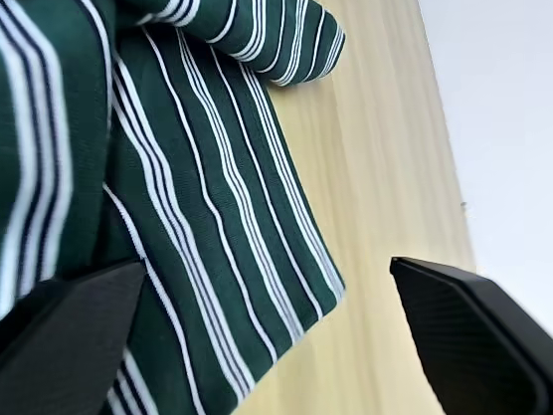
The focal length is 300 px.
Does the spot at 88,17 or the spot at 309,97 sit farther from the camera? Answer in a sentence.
Out of the spot at 88,17 and the spot at 309,97, the one further from the camera is the spot at 309,97.
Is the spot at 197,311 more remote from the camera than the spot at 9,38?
Yes
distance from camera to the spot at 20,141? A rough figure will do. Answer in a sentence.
Measured from the camera, the spot at 20,141 is 71 mm away.
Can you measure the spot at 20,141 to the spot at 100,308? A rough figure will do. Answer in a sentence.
The real-world distance between the spot at 20,141 and the spot at 100,308 is approximately 43 mm.
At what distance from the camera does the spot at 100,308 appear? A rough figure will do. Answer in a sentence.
From the viewpoint of this photo, the spot at 100,308 is 71 mm away.
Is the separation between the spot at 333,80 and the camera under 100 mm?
No
